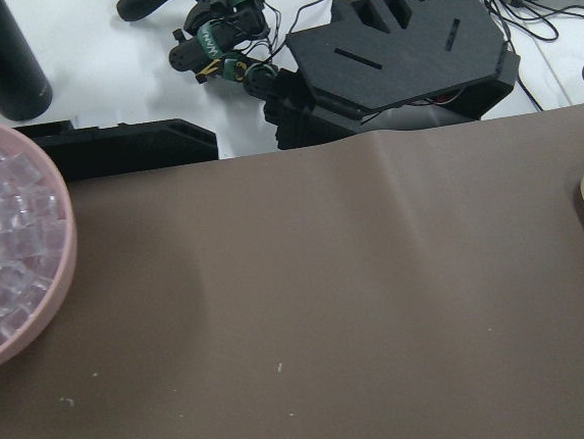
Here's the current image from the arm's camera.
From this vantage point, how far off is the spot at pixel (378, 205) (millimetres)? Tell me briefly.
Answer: The spot at pixel (378, 205) is at a depth of 461mm.
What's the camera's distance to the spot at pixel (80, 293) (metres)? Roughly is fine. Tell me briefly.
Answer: The spot at pixel (80, 293) sits 0.40m from the camera.
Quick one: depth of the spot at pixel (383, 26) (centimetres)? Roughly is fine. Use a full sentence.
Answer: Looking through the camera, the spot at pixel (383, 26) is about 53cm away.
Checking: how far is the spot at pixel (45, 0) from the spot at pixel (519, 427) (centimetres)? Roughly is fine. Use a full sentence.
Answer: The actual distance between the spot at pixel (45, 0) and the spot at pixel (519, 427) is close to 76cm.
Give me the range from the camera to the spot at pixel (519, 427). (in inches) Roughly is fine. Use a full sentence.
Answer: The spot at pixel (519, 427) appears at a camera distance of 16in.
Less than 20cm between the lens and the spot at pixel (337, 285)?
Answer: no
